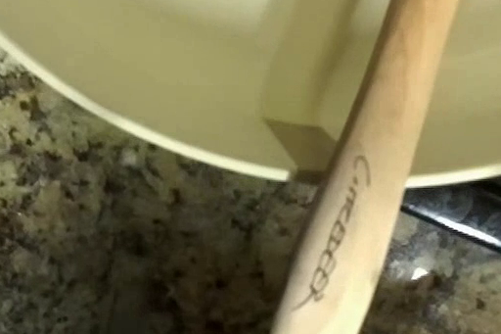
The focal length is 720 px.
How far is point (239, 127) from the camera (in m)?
0.209
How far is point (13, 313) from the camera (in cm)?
36.4
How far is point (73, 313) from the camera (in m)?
0.359
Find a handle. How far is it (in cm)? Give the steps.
Location: (344, 243)
Endpoints: (342, 136), (411, 159)
Apparent span = √((411 − 342)² + (159 − 136)²) = 73 px
Real span ≈ 1.7 cm
Depth = focal length × real span / apparent span = 720 × 1.7 / 73 = 16.8 cm
